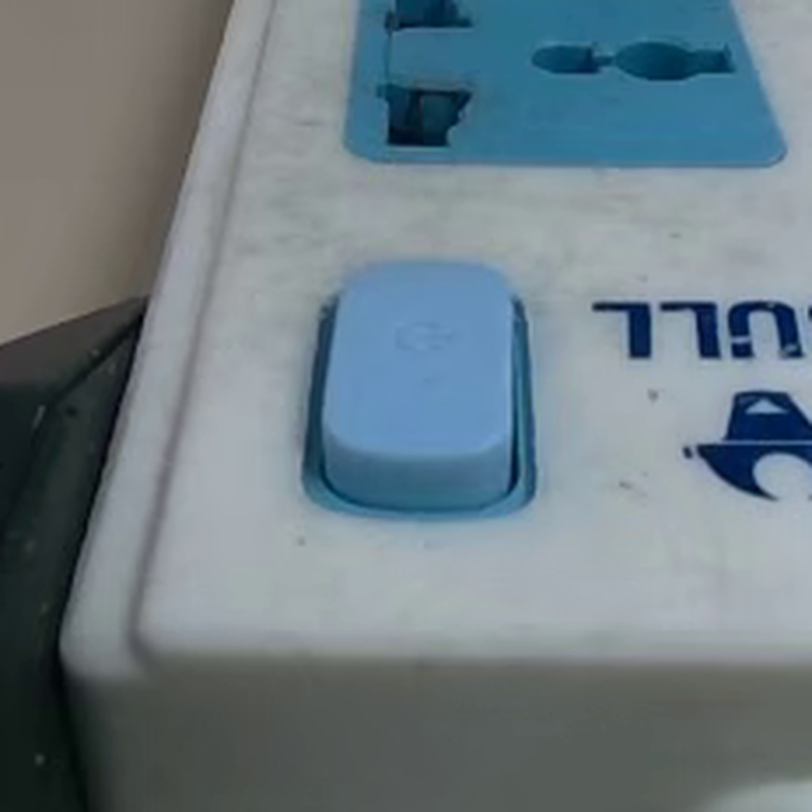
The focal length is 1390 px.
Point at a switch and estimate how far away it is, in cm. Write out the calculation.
Position in the image: (418, 376)
Opposite edges: (323, 388), (516, 388)
Apparent size = 516 - 323 = 193 px
True size ~ 1.1 cm
Depth = focal length * true size / apparent size = 1390 * 1.1 / 193 = 7.9 cm
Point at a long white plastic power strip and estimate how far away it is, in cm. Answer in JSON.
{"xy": [600, 568], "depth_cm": 7.2}
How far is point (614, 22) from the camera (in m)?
0.120
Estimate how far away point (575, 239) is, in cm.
9.4
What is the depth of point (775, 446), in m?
0.079
